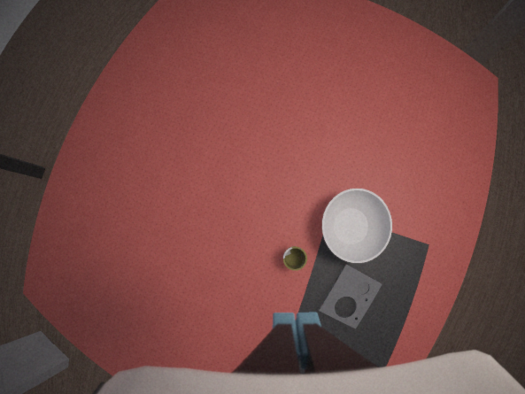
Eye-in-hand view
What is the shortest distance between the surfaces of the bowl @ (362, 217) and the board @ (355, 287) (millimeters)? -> 19
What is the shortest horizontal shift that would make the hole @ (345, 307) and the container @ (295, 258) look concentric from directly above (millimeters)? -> 122
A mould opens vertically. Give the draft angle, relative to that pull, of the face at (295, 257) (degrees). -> 90
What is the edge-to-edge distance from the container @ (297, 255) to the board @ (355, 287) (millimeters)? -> 63
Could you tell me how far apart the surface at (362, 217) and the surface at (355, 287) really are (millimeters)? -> 117
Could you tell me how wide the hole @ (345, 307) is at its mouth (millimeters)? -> 38
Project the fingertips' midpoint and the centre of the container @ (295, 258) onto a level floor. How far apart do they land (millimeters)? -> 15
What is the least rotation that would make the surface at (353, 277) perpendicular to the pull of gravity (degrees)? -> 0
